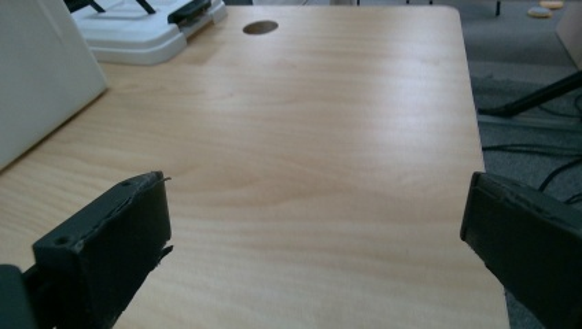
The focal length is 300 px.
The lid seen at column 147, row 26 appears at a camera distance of 0.372 m.
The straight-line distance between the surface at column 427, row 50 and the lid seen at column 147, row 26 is 0.335 m.
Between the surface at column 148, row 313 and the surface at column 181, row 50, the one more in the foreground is the surface at column 148, row 313.
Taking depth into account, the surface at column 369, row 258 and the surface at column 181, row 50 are 0.343 m apart.
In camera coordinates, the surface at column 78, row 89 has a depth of 0.288 m.
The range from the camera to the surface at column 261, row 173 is 0.215 m.
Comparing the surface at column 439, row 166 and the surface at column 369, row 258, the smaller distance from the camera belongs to the surface at column 369, row 258.
